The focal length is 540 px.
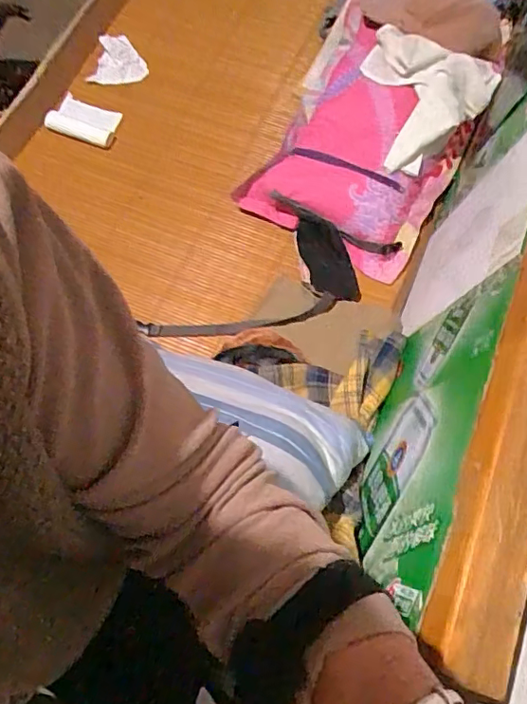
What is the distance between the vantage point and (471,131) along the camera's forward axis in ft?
3.419

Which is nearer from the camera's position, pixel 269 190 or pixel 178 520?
pixel 178 520

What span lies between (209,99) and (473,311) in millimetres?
802

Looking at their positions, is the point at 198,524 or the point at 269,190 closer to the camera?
the point at 198,524

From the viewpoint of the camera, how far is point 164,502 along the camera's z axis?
257mm

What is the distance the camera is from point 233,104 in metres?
1.137

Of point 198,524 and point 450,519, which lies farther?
point 450,519

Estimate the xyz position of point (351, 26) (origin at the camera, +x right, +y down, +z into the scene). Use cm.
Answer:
(17.8, -66.1, 108.8)

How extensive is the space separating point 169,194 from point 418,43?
54.6 centimetres

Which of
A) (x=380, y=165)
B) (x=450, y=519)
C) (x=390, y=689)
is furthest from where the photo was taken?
(x=380, y=165)

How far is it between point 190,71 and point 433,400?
0.965 metres

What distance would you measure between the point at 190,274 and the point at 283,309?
0.195 metres

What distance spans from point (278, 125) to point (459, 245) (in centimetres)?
46.5

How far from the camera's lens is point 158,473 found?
0.807ft

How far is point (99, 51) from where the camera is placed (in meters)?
1.148

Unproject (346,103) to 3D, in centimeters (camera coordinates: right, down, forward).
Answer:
(15.6, -46.7, 101.0)

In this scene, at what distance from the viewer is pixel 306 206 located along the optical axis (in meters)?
0.982

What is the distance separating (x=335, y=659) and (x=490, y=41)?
3.670ft

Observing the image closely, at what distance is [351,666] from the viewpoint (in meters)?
0.215

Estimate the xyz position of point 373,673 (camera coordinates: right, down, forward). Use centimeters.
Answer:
(4.4, 12.8, 21.3)

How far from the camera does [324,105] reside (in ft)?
3.384

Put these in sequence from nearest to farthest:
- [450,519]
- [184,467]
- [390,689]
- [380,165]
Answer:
[390,689] < [184,467] < [450,519] < [380,165]

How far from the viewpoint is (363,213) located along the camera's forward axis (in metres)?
0.952
